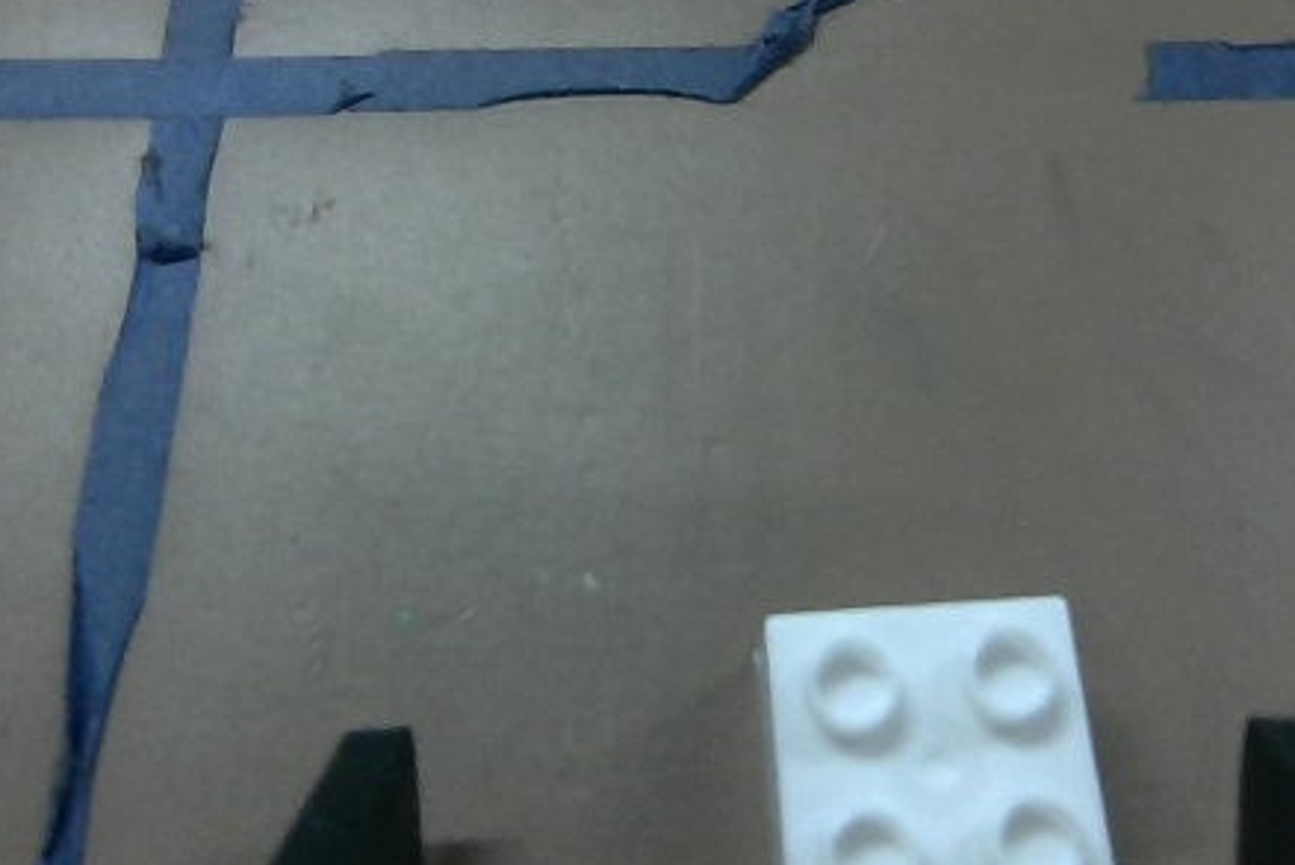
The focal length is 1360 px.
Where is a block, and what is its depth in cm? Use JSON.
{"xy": [933, 751], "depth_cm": 13.5}
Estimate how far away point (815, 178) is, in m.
0.190
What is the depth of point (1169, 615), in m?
0.163
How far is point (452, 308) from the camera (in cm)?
18.0
